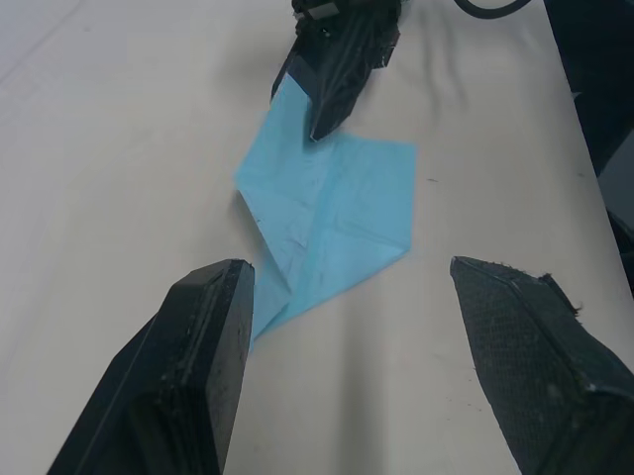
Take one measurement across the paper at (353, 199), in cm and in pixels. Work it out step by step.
Physical span ≈ 9.0 cm
Opposite edges: (251, 210), (413, 193)
Span in pixels = √((413 - 251)² + (210 - 193)²) = 163 px
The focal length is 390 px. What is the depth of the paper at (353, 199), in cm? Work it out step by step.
Distance from the camera = focal length × physical span / span in pixels = 390 × 9.0 / 163 = 21.5 cm
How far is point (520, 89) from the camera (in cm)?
27.0
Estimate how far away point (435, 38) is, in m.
0.294
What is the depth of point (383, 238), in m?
0.201
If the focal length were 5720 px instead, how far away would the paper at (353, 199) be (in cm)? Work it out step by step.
Distance from the camera = focal length × physical span / span in pixels = 5720 × 9.0 / 163 = 315.8 cm
